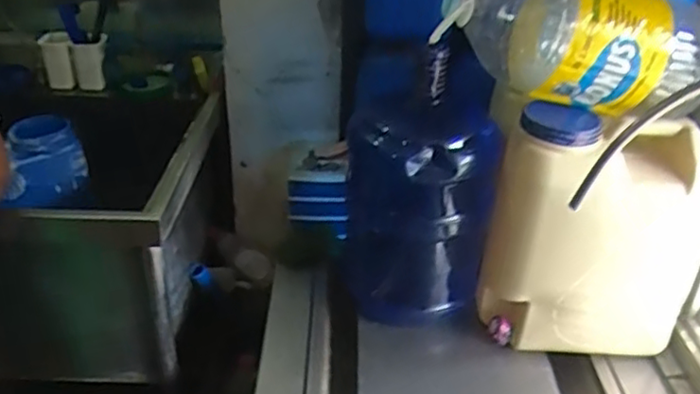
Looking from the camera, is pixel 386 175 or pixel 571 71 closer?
pixel 571 71

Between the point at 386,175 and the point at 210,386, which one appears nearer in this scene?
the point at 386,175

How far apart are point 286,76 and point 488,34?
1.913 ft

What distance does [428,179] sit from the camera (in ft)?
3.456

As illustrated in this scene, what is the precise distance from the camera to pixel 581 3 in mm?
978

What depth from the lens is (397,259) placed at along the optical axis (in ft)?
3.879

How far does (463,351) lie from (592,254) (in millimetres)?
284

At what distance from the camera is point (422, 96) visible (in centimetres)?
110.1

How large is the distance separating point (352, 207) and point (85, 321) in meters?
0.538

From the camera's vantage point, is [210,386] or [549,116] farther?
[210,386]

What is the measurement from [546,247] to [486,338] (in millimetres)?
218

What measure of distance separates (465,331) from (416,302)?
10.7cm

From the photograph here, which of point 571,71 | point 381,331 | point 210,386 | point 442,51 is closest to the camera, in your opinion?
point 571,71

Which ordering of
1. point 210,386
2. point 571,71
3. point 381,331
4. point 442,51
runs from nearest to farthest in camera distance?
1. point 571,71
2. point 442,51
3. point 381,331
4. point 210,386

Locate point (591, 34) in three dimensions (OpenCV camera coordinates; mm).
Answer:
(350, -235, 955)

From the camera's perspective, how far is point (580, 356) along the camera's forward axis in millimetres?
1159

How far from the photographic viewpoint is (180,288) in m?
1.364

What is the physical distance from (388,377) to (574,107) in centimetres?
53.9

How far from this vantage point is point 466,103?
3.911 ft

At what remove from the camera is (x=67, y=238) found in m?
1.055

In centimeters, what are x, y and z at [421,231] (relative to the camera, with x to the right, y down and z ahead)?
(12.0, 5.8, 110.3)

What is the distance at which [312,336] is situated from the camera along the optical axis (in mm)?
1166

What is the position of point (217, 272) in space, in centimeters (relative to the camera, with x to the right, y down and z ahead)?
(-30.9, 17.5, 152.9)
